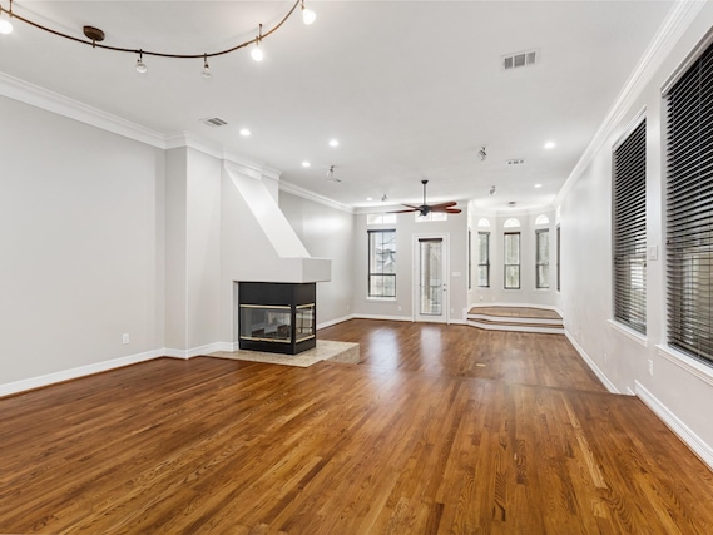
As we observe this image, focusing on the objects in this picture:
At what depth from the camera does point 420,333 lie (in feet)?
25.5

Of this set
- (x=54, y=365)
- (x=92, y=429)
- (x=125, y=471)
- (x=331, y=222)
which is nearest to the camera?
(x=125, y=471)

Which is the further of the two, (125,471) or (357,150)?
(357,150)

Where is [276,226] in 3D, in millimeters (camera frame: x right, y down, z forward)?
(-1192, -619, 5570)

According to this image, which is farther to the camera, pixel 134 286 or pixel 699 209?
pixel 134 286

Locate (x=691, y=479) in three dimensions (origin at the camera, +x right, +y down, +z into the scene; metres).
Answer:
(1.80, 1.14, 1.98)

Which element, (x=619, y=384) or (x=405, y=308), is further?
(x=405, y=308)

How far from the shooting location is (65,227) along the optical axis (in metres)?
3.87

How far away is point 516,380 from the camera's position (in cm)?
462

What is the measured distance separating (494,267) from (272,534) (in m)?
10.2

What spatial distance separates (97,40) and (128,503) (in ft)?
10.3

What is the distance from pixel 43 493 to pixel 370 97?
375cm

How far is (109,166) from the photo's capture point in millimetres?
4309

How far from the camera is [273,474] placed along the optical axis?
213cm

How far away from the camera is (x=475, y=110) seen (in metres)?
3.93

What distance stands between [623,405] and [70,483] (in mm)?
3881

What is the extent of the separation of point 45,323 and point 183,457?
2521mm

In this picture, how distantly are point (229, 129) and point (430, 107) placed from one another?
2.42m

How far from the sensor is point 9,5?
2.44 meters

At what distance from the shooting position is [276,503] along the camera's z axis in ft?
6.12

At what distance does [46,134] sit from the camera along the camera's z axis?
3.74 metres

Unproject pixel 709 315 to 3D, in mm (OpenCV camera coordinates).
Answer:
(2121, 285, 2208)

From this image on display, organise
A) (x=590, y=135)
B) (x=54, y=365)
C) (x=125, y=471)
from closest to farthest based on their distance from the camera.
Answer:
(x=125, y=471) → (x=54, y=365) → (x=590, y=135)
